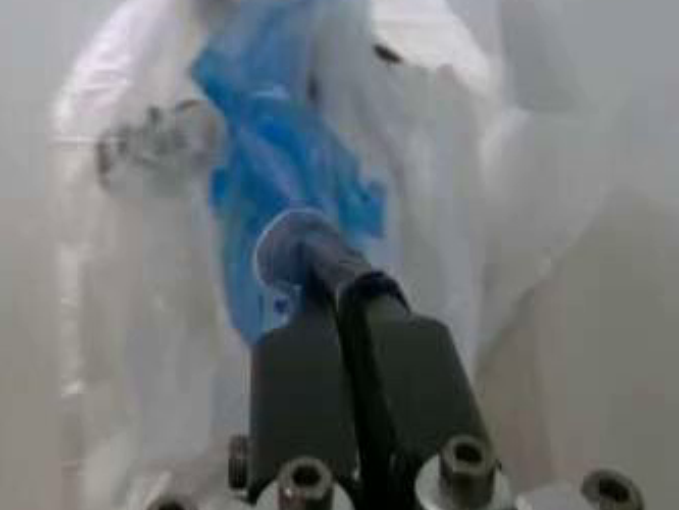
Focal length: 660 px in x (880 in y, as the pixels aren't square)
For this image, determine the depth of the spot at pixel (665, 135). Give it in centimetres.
That's 42.8 centimeters.
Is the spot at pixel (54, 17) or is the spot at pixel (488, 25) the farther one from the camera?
Farther: the spot at pixel (54, 17)
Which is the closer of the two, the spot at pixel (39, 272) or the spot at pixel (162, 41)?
The spot at pixel (162, 41) is the nearer one.
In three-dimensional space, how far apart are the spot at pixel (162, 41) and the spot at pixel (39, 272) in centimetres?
That's roughly 19.1 centimeters.
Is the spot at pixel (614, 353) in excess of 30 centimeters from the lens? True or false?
True
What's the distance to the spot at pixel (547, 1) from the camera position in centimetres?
I'd say 42.6 centimeters.
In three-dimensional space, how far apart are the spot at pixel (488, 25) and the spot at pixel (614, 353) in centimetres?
Straight line: 18.5 centimeters.
